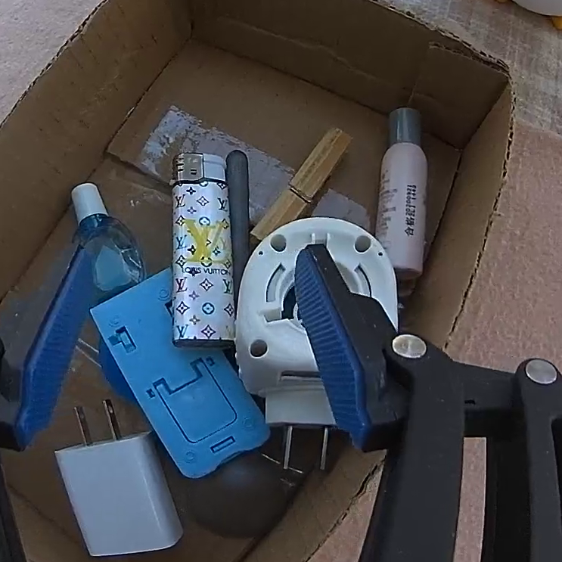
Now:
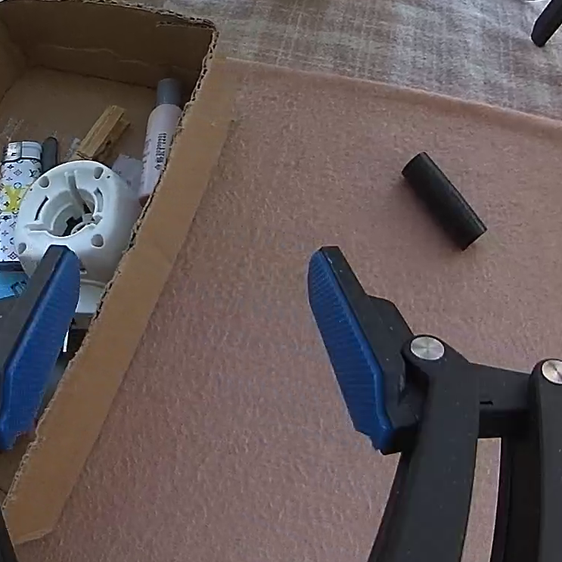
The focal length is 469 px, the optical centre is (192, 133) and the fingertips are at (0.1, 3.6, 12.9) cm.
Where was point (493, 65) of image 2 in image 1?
out of view
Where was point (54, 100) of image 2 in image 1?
[230, 93]
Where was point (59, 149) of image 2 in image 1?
[249, 169]
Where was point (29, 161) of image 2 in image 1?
[215, 184]
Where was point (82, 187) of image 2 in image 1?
[338, 259]
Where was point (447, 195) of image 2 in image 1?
out of view
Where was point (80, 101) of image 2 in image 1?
[269, 104]
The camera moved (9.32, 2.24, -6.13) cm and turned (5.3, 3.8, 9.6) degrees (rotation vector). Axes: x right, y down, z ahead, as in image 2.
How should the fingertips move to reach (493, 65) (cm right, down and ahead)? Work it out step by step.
In image 1: out of view, so can't triangulate
Depth by eye ≈ 25.0 cm
Right of the camera ≈ 19.0 cm
Down from the camera ≈ -4.3 cm
From the fingertips = (right, down, depth) − fingertips = (19.0, -4.3, 25.0) − (0.1, 3.6, 12.9) = (18.9, -7.9, 12.1) cm
Would the fingertips close on that exact spot? no
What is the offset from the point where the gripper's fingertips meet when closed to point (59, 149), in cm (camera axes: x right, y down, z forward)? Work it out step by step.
In image 1: (249, 169)
Lens distortion: small
Without the rotation = (249, 169) rotated by (-5.3, -3.8, -9.6) degrees = (227, 205)
Disparity in x = 227 − 59 = 168 px
Pixels from centre = 227 − 192 = 35 px
Depth = (focal length × move right − pixels from centre × move ahead) ÷ disparity = (469 × 9.32 − 35 × (-6.13)) ÷ 168 = (4371.08 − (-214.55)) ÷ 168 = 4585.63 ÷ 168 = 27.3 cm
Right of the camera ≈ -8.0 cm
Down from the camera ≈ 1.0 cm
From the fingertips = (right, down, depth) − fingertips = (-8.0, 1.0, 27.3) − (0.1, 3.6, 12.9) = (-8.1, -2.6, 14.4) cm
Would the fingertips close on that exact spot? no
